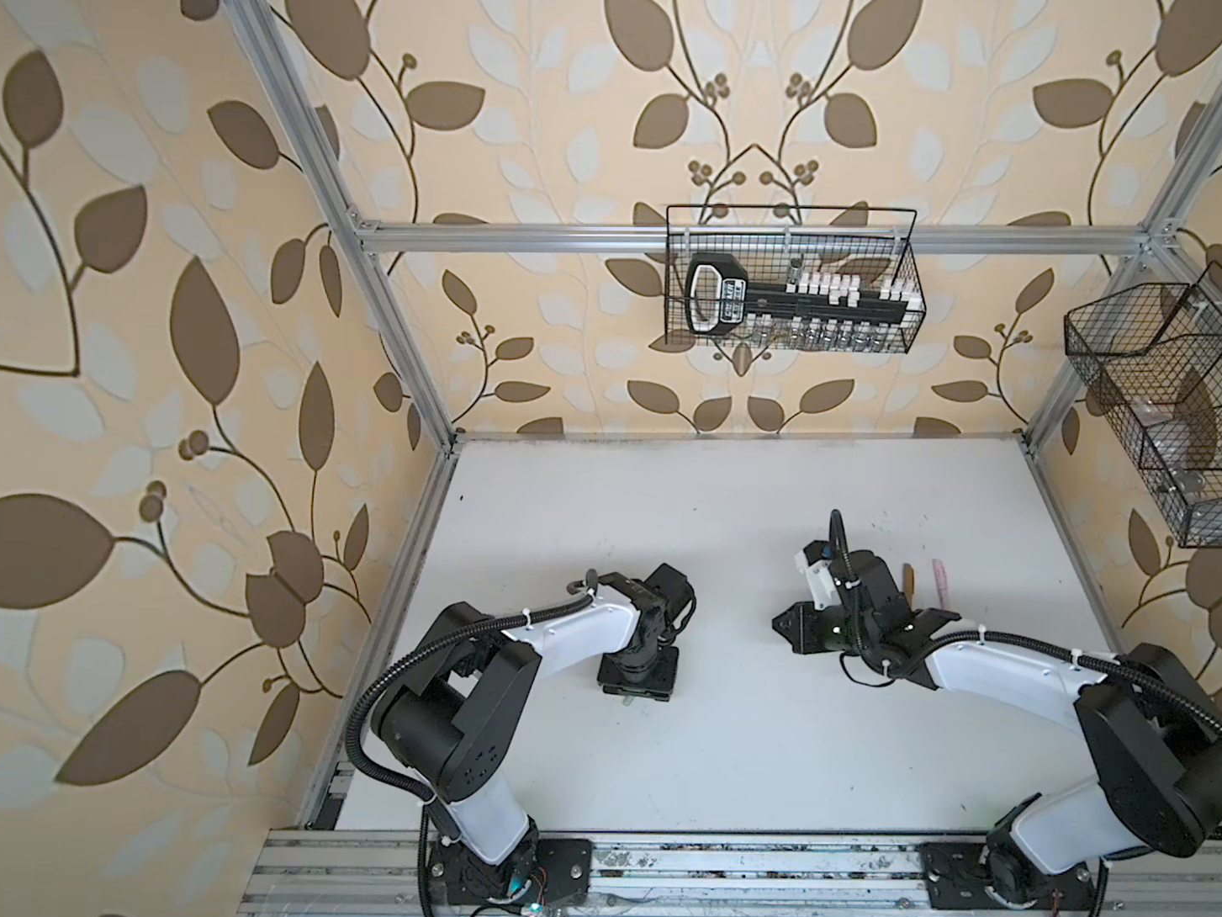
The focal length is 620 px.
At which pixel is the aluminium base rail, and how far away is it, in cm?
(684, 896), 74.0 cm
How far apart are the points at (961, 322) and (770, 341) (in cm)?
39.0
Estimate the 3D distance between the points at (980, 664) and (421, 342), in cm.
101.3
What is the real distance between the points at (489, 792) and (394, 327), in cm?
80.7
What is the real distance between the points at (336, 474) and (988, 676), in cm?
90.4
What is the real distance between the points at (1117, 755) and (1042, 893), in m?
0.31
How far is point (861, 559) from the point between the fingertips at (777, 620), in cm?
21.1
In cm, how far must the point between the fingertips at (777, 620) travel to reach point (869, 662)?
21.9
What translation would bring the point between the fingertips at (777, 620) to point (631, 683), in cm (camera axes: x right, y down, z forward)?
-20.2, 6.4, -9.1
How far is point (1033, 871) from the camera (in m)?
0.63
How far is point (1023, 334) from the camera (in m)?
1.08
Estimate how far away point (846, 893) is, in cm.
74.0
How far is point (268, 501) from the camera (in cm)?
79.1
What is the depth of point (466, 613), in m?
0.51
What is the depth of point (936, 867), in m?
0.74
